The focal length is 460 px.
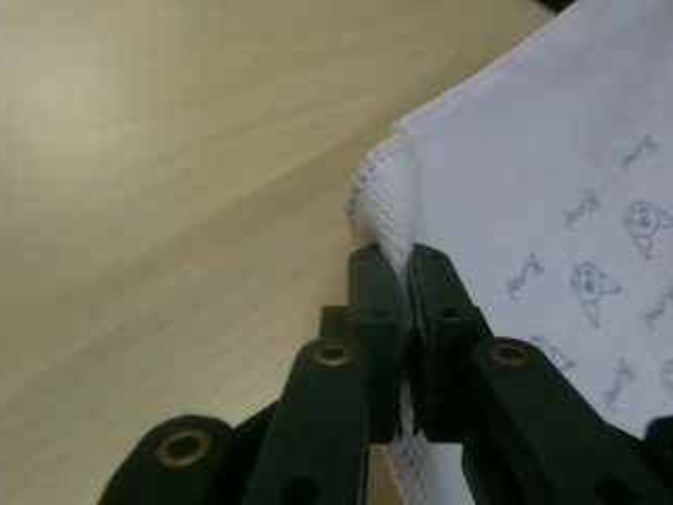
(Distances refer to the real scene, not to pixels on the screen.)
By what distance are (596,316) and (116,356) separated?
7.38 inches

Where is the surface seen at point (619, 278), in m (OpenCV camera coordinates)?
(0.127, 0.012, 0.200)

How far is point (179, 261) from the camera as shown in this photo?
0.180 metres

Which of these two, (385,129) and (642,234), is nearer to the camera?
(642,234)

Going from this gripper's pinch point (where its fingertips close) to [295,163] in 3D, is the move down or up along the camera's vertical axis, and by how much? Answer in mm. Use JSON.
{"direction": "up", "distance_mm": 53}

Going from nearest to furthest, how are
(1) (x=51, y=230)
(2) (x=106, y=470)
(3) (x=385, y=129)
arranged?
(2) (x=106, y=470) → (1) (x=51, y=230) → (3) (x=385, y=129)

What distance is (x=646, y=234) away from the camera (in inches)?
8.20

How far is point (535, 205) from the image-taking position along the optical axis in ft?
0.609

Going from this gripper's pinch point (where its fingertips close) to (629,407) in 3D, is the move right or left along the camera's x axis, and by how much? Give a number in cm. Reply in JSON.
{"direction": "right", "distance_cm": 10.7}

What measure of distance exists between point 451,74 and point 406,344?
0.981ft

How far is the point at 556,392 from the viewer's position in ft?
0.198

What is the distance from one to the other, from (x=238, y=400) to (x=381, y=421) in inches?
3.50

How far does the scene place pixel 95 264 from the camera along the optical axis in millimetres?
170

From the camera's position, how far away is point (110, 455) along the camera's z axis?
136 millimetres

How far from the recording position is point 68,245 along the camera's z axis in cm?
17.1

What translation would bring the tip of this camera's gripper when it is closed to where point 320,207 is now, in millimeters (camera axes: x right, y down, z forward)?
(-21, -29, 106)

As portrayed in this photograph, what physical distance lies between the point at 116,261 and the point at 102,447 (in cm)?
6.7

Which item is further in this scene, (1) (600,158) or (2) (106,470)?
(1) (600,158)

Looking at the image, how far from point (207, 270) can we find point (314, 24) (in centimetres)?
22.5

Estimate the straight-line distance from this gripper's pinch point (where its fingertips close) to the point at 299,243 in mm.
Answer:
95

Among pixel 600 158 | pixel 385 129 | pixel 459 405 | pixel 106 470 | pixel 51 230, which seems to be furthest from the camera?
pixel 385 129

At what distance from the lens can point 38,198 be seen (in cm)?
18.0

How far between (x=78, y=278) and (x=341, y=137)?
15.0cm

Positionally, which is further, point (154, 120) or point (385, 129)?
point (385, 129)

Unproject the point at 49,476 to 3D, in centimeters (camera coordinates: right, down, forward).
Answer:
(-8.0, 6.2, 12.9)

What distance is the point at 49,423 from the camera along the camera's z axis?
0.447 feet

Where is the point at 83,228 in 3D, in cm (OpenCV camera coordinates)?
(-9.7, -0.9, 17.8)
